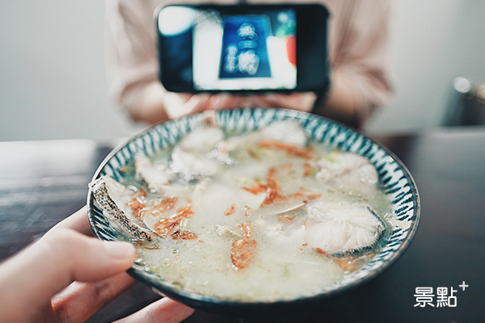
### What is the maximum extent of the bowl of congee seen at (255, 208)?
Approximately 20.5 cm

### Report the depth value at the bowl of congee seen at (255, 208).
Approximately 29.2 cm

